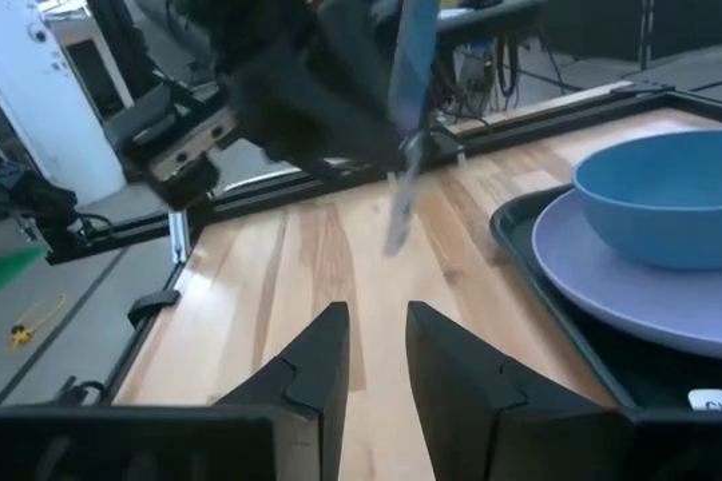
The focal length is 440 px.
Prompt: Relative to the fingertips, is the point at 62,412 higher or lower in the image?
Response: The point at 62,412 is lower in the image.

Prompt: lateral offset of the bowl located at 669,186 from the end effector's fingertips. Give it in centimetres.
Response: It comes to 28.1 cm to the right.

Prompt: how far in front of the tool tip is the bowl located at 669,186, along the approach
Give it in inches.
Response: About 10.8 in, forward only.

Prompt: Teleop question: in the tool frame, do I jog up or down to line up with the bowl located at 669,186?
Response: The gripper should go down.

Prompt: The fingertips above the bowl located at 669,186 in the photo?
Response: No.

